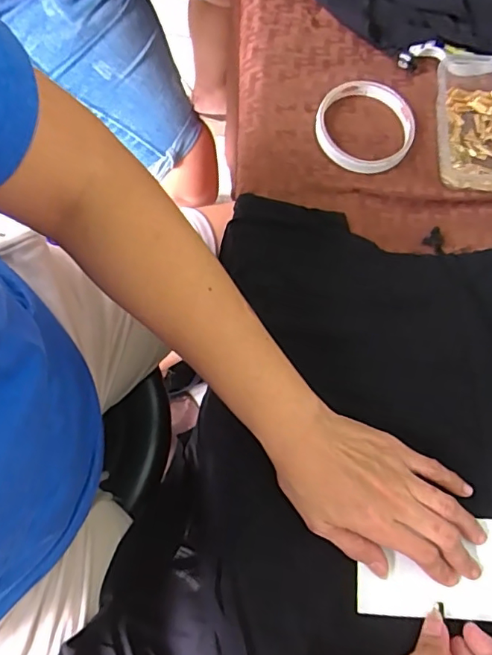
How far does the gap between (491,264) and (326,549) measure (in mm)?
289

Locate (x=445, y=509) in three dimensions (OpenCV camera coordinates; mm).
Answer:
(141, 129, 357)

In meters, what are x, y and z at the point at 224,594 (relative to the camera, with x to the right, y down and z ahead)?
(-0.017, 0.206, 0.389)

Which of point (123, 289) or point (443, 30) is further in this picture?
point (443, 30)

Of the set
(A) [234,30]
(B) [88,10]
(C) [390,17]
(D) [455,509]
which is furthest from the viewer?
(A) [234,30]

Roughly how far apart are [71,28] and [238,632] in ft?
2.142

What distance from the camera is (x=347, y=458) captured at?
35.7 cm

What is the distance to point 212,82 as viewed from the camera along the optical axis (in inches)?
42.92

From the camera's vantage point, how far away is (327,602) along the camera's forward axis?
38.6 cm

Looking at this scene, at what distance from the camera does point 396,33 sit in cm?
47.2

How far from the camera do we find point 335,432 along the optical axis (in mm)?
364

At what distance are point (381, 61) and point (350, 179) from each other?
12.5cm

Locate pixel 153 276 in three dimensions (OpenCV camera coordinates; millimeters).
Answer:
(-56, -31, 316)

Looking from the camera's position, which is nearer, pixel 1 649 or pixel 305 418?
pixel 305 418

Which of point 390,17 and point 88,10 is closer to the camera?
point 390,17

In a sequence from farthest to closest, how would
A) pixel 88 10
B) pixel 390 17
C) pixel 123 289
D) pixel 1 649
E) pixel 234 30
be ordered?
pixel 234 30 > pixel 88 10 > pixel 390 17 > pixel 1 649 > pixel 123 289

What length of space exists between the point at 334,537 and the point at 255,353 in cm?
14.7

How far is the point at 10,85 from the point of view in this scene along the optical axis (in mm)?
253

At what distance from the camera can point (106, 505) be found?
20.20 inches

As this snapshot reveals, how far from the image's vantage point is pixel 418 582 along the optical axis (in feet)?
1.236

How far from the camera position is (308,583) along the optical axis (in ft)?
1.361

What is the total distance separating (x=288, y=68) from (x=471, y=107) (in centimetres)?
16.7

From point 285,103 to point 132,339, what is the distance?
0.896 feet
